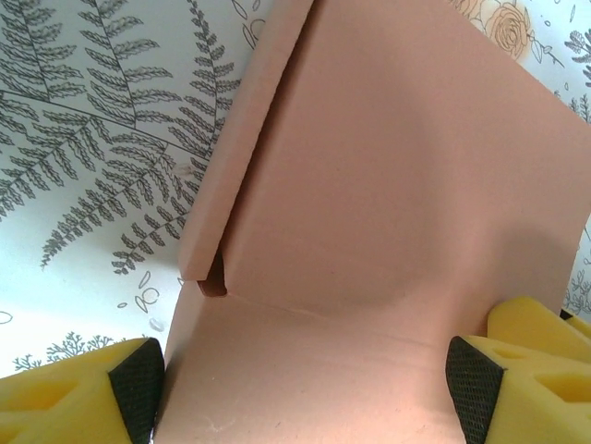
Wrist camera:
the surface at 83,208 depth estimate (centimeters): 11.9
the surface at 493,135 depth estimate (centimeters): 12.1
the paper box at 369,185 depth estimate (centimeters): 10.5
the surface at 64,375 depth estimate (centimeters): 7.1
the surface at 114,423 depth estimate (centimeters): 7.1
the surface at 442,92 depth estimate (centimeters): 11.1
